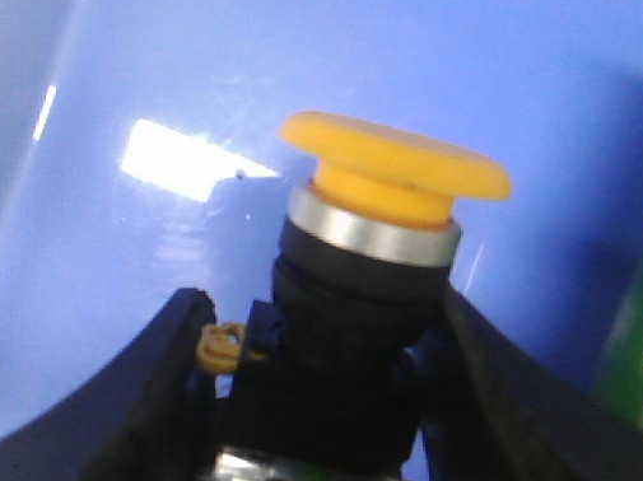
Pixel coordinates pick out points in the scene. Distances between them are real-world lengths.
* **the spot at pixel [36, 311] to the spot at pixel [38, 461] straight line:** 130 mm
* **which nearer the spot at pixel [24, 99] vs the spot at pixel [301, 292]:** the spot at pixel [301, 292]
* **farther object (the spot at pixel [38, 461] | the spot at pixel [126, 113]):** the spot at pixel [126, 113]
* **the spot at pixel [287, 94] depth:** 187 mm
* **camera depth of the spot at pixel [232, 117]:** 186 mm
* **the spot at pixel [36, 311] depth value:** 188 mm
